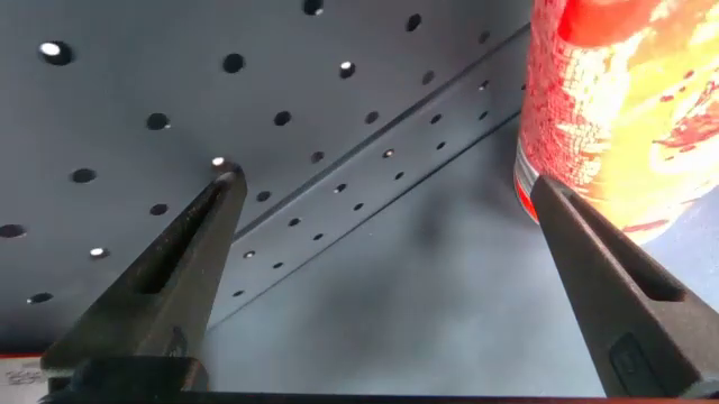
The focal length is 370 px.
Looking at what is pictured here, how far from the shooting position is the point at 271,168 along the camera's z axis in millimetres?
133

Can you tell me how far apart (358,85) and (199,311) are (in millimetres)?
84

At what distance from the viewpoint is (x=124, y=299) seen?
7.7 centimetres

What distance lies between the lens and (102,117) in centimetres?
8.8

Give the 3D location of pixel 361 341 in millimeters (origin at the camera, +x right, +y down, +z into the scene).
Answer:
(-1, 64, 176)

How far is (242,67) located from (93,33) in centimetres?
3.3

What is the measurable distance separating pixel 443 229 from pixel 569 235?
8.4cm

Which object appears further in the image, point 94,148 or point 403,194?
point 403,194

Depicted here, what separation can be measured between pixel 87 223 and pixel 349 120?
3.49 inches

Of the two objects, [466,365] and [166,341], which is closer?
[166,341]

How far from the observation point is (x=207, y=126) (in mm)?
105

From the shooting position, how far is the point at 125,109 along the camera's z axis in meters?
0.090

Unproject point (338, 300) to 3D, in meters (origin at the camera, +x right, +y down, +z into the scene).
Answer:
(-0.012, 0.047, 0.187)

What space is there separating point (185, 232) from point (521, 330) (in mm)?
139

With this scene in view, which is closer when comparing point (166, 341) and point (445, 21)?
point (166, 341)

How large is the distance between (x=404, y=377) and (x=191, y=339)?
0.348 feet

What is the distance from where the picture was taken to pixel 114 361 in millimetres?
63

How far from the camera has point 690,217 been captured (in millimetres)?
159

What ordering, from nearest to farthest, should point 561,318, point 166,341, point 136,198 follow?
point 166,341
point 136,198
point 561,318

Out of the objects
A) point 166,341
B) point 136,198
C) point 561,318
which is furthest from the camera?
point 561,318

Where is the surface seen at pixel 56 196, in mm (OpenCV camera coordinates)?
(-81, -3, 97)

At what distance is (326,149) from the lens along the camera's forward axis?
14.1cm

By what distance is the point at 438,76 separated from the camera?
0.142 m
